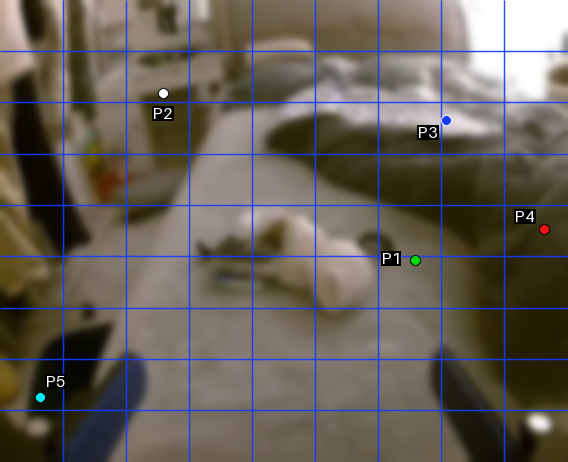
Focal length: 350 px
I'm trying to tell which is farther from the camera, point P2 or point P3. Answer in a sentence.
Between point P2 and point P3, the greater distance from the camera belongs to point P2.
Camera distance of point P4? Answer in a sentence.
Looking through the camera, point P4 is about 8.8 inches away.
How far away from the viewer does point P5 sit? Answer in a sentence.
The camera sees point P5 at a depth of 16.2 inches.
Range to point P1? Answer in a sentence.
Measured from the camera, point P1 is 15.8 inches away.
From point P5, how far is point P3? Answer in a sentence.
The direct distance between point P5 and point P3 works out to 47.6 inches.
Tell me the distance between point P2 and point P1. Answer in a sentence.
The distance separating point P2 and point P1 is roughly 72.5 inches.
